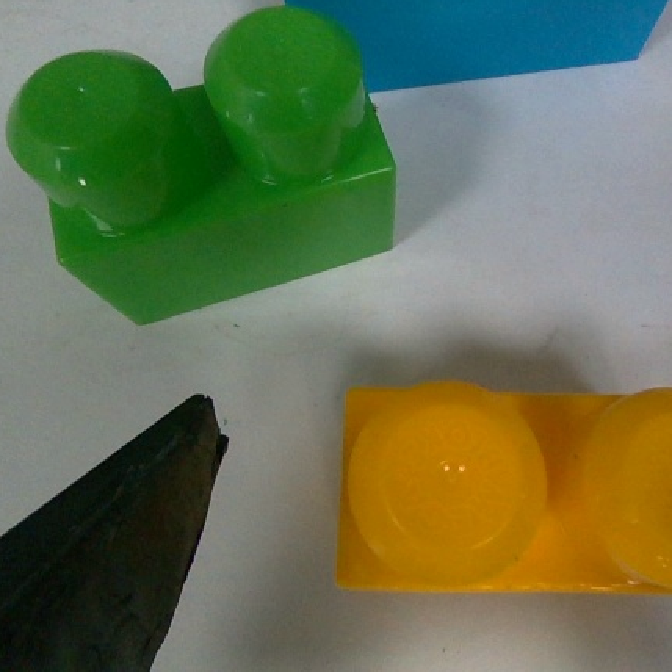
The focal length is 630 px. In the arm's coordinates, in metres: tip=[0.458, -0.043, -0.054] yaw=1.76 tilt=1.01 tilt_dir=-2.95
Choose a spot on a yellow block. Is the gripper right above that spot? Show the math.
Yellow block: pixel (480, 491)
Where the gripper would land: (473, 418)
Offset right in the picture ≈ -0.001 m
Offset up in the picture ≈ -0.015 m
Picture right, in the arm's axes = (cos(yaw), sin(yaw)) = (cos(1.76), sin(1.76)) = (-0.188, 0.982)
Picture up, in the arm's axes = (-sin(yaw), cos(yaw)) = (-0.982, -0.188)
Move = offset right × picture right + offset up × picture up = -0.001 × (-0.188, 0.982) + (-0.015) × (-0.982, -0.188) = (0.015, 0.002) m
Target = tip + move = (0.458, -0.043) + (0.015, 0.002) = (0.473, -0.041) m
Length of the move = √(0.015² + 0.002²) = 0.015 m
Lined up (within 0.02 m)? 0.015 < 0.02, so yes
